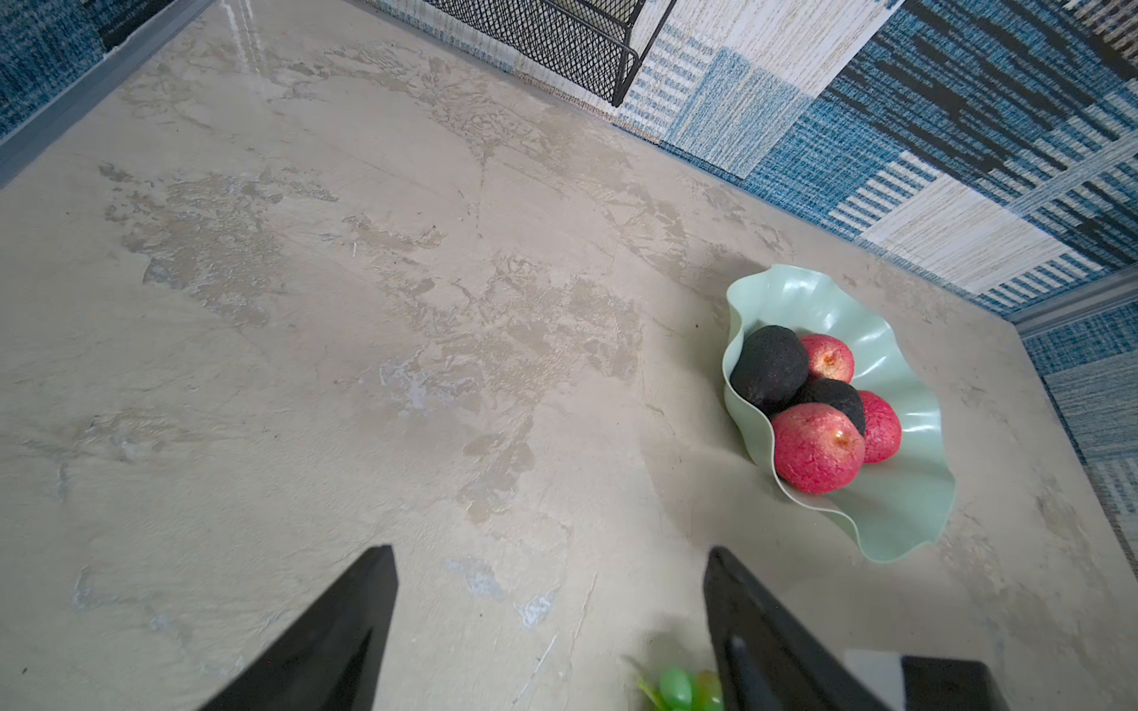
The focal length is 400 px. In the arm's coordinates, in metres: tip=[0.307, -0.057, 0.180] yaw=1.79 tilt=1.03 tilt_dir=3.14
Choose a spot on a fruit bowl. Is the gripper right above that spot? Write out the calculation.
Fruit bowl: at (892, 511)
Where the gripper would land: (445, 585)
Error right in the picture ~ 0.348 m
Error up in the picture ~ 0.046 m
Picture right, in the arm's axes = (cos(yaw), sin(yaw)) = (cos(1.79), sin(1.79)) = (-0.217, 0.976)
Picture up, in the arm's axes = (-sin(yaw), cos(yaw)) = (-0.976, -0.217)
Move = error right * picture right + error up * picture up = 0.348 * (-0.217, 0.976) + 0.046 * (-0.976, -0.217) = (-0.120, 0.330) m
Target = tip + move = (0.307, -0.057) + (-0.120, 0.330) = (0.187, 0.273) m
Distance to move = sqrt((-0.120)**2 + 0.330**2) = 0.351 m
Lined up (within 0.02 m)? 0.351 >= 0.02, so no
